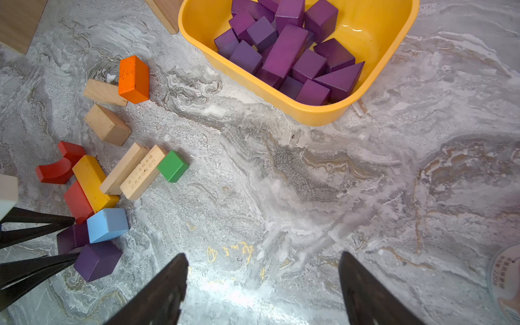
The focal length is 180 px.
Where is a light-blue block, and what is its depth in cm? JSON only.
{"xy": [107, 225], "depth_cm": 22.7}
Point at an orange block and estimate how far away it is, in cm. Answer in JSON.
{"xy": [134, 72], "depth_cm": 27.8}
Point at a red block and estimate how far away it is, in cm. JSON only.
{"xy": [55, 173], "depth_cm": 28.4}
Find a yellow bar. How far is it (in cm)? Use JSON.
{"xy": [87, 169], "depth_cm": 27.3}
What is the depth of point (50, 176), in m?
0.277
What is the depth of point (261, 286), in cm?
20.2
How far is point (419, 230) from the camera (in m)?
0.182
